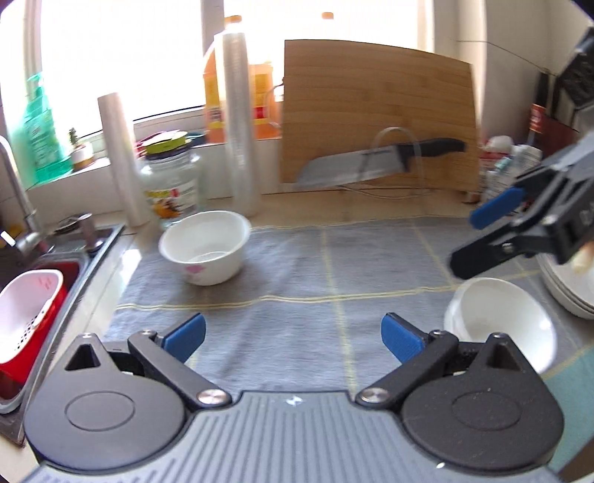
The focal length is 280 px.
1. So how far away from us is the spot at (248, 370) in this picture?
~0.222 m
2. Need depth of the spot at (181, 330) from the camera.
~0.107 m
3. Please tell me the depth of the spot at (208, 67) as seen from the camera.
~0.378 m
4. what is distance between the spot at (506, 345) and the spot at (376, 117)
~0.399 m
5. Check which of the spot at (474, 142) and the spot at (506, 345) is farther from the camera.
the spot at (474, 142)
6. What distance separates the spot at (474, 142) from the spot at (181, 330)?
~0.506 m
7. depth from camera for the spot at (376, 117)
~0.380 m
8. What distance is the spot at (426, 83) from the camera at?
~0.358 m
